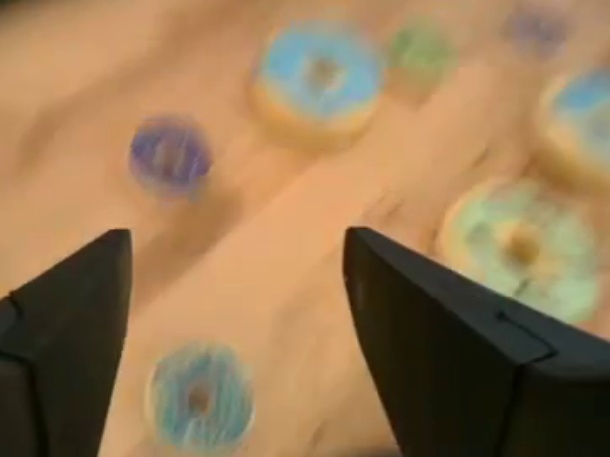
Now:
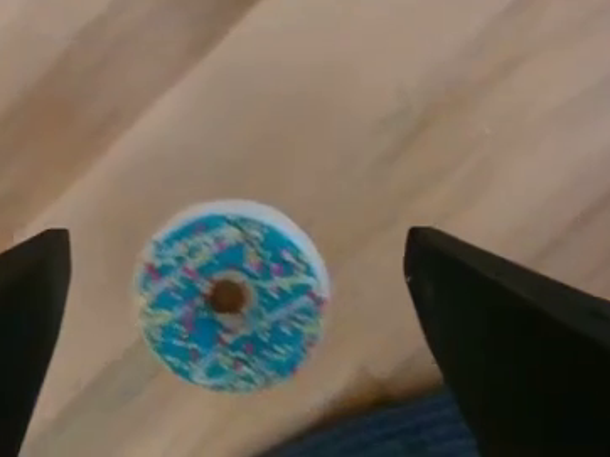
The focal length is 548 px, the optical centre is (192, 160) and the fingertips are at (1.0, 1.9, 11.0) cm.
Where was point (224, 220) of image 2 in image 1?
[200, 347]
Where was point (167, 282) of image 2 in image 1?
[166, 383]
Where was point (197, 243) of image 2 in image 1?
[184, 360]
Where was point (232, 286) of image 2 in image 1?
[202, 389]
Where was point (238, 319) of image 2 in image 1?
[206, 412]
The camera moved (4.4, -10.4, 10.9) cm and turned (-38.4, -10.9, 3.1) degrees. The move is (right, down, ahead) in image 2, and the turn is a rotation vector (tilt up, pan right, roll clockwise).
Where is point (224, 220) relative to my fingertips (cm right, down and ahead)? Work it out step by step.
Match in image 1: (200, 347)
Lens distortion: small
With the camera's turn undone = (200, 347) rotated by (38.4, 10.9, -3.1) degrees = (310, -40)
Disparity in y = -40 - 220 = -260 px
Pixels from centre = -40 - 160 = -200 px
Depth = (focal length · move down - pixels from centre · move ahead) / disparity = (548 · (-10.4) - (-200) · 10.9) / (-260) = (-5699.2 - (-2180)) / (-260) = -3519.2 / (-260) = 13.5 cm
Right of the camera = (x - centre x) · depth / focal length = (224 - 192) · 13.5 / 548 = 0.8 cm
Down from the camera = (y - centre y) · depth / focal length = (220 - 160) · 13.5 / 548 = 1.5 cm
From the fingertips = (right, down, depth) - fingertips = (0.8, 1.5, 13.5) - (1.0, 1.9, 11.0) = (-0.2, -0.4, 2.5) cm
Between the fingers? no
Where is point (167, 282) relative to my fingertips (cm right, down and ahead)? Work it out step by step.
Match in image 1: (166, 383)
Lens distortion: small
With the camera's turn undone = (166, 383) rotated by (38.4, 10.9, -3.1) degrees = (276, -2)
Disparity in y = -2 - 282 = -284 px
Pixels from centre = -2 - 160 = -162 px
Depth = (focal length · move down - pixels from centre · move ahead) / disparity = (548 · (-10.4) - (-162) · 10.9) / (-284) = (-5699.2 - (-1765.8)) / (-284) = -3933.4 / (-284) = 13.8 cm
Right of the camera = (x - centre x) · depth / focal length = (167 - 192) · 13.8 / 548 = -0.6 cm
Down from the camera = (y - centre y) · depth / focal length = (282 - 160) · 13.8 / 548 = 3.1 cm
From the fingertips = (right, down, depth) - fingertips = (-0.6, 3.1, 13.8) - (1.0, 1.9, 11.0) = (-1.6, 1.2, 2.8) cm
Between the fingers? no
